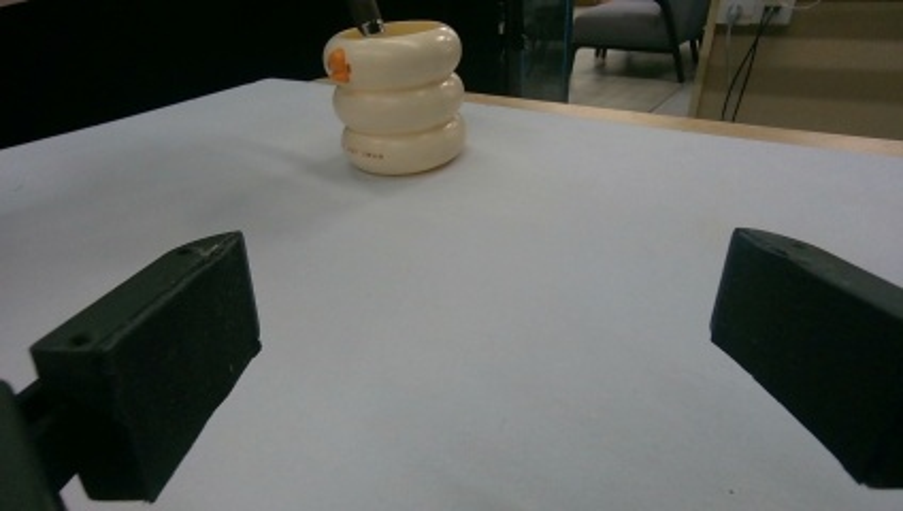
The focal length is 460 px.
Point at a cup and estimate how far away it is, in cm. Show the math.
Pixel: (399, 88)
Endpoints: (333, 101), (462, 94)
Span in the image = √((462 − 333)² + (101 − 94)²) = 129 px
Actual span ≈ 9.8 cm
Depth = focal length × actual span ÷ span in the image = 460 × 9.8 ÷ 129 = 34.9 cm
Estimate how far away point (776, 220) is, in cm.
26.7
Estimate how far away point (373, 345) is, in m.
0.209
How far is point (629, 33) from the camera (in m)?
2.940
